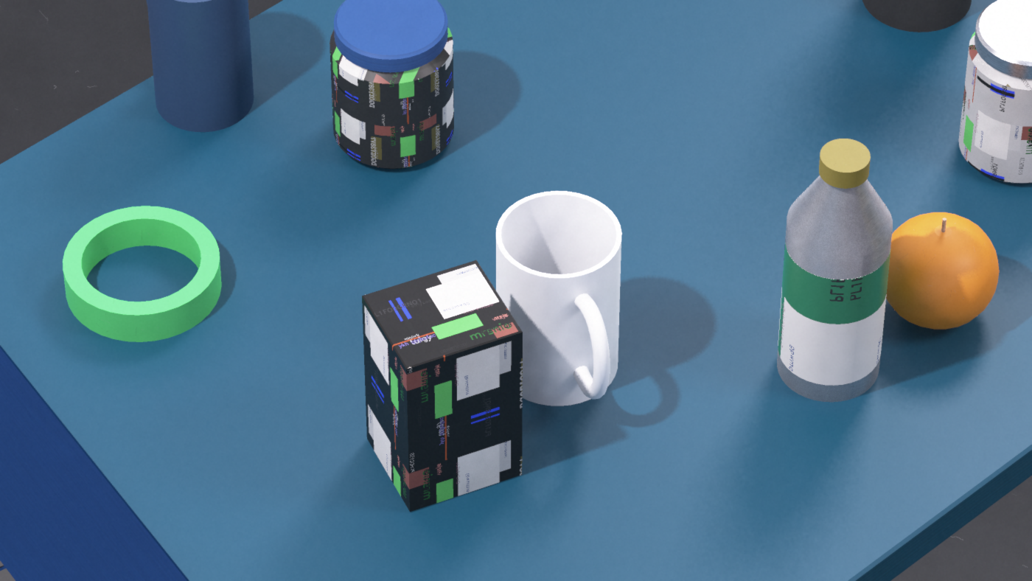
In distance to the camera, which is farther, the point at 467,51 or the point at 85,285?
the point at 467,51

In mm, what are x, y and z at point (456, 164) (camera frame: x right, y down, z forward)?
(-39, -83, 2601)

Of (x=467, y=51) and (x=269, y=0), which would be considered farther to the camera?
(x=269, y=0)

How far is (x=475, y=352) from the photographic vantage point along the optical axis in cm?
230.8

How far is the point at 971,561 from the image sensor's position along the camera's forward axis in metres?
3.22

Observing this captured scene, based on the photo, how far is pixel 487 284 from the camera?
234.1 cm

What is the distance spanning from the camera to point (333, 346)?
8.135 ft

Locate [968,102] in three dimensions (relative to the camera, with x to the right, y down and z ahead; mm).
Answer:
(295, -123, 2566)

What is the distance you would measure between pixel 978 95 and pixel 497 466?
421 mm

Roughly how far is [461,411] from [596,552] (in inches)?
4.68

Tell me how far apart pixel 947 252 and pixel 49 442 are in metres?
0.57

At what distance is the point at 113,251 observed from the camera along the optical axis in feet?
8.33

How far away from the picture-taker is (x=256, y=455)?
7.917ft

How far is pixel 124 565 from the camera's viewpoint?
2333mm

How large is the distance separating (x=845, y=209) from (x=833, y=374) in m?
0.13

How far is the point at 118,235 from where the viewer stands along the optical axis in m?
2.53

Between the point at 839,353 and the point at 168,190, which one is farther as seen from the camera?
the point at 168,190

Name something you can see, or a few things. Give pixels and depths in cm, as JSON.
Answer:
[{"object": "jar", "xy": [392, 81], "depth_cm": 253.7}, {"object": "mug", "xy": [562, 293], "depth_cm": 237.5}]
